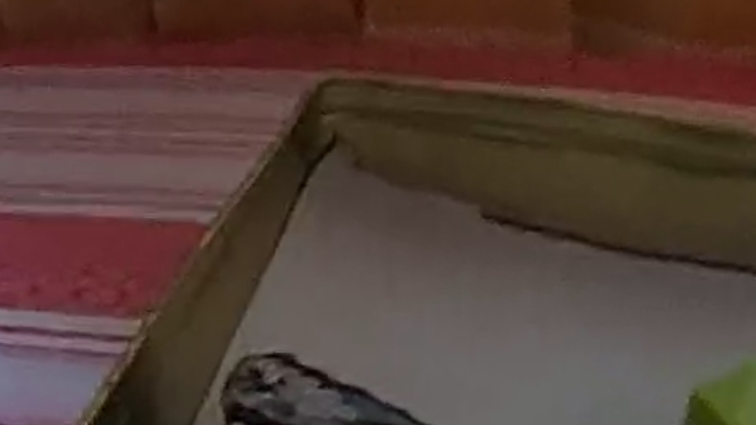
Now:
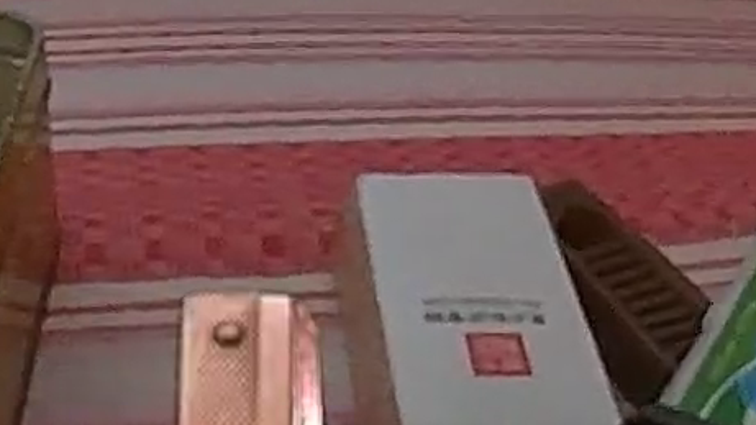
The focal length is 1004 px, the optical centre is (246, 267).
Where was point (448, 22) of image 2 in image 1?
out of view
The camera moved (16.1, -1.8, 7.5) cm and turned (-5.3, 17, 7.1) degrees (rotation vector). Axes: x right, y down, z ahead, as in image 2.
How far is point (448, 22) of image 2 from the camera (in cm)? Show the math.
Match in image 1: out of view, so can't triangulate
Depth by eye: about 33.2 cm
